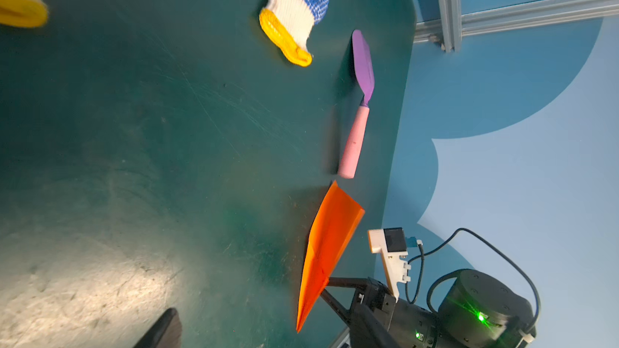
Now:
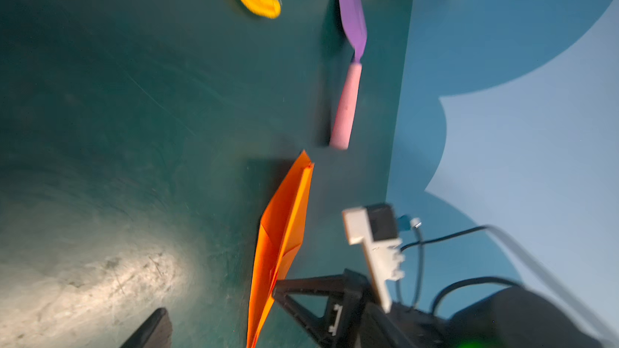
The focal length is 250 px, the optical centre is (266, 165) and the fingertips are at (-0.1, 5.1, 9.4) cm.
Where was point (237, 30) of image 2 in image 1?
[277, 75]
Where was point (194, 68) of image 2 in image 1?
[246, 103]
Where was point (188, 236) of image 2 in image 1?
[225, 240]
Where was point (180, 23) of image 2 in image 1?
[240, 69]
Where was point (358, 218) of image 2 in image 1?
[378, 233]
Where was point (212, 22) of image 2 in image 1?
[261, 69]
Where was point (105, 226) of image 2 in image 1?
[170, 223]
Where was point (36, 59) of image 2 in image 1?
[149, 91]
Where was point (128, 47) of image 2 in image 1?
[205, 85]
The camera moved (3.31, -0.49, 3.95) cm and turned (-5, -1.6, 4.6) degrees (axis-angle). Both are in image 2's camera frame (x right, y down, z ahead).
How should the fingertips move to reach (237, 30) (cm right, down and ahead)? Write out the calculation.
In image 1: (277, 75)
Lens distortion: small
With the camera's turn undone = (277, 75) rotated by (5, 1.6, -4.6) degrees = (276, 48)
Shift in x = 276 − 237 = 39 px
Pixels from centre = 276 − 266 = 10 px
Depth = (focal length × move right − pixels from centre × move ahead) ÷ shift = (250 × 3.31 − 10 × 3.95) ÷ 39 = (827.5 − 39.5) ÷ 39 = 788 ÷ 39 = 20.2 cm
Right of the camera ≈ -2.4 cm
Down from the camera ≈ -10.2 cm
Offset = (right, down, depth) − fingertips = (-2.4, -10.2, 20.2) − (-0.1, 5.1, 9.4) = (-2.3, -15.3, 10.8) cm
Between the fingers? no
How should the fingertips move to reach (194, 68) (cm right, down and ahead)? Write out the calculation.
In image 1: (246, 103)
Lens distortion: small
With the camera's turn undone = (246, 103) rotated by (5, 1.6, -4.6) degrees = (247, 81)
Shift in x = 247 − 194 = 53 px
Pixels from centre = 247 − 266 = -19 px
Depth = (focal length × move right − pixels from centre × move ahead) ÷ shift = (250 × 3.31 − (-19) × 3.95) ÷ 53 = (827.5 − (-75.05)) ÷ 53 = 902.55 ÷ 53 = 17.0 cm
Right of the camera ≈ -4.9 cm
Down from the camera ≈ -6.2 cm
Offset = (right, down, depth) − fingertips = (-4.9, -6.2, 17.0) − (-0.1, 5.1, 9.4) = (-4.8, -11.3, 7.6) cm
Between the fingers? no
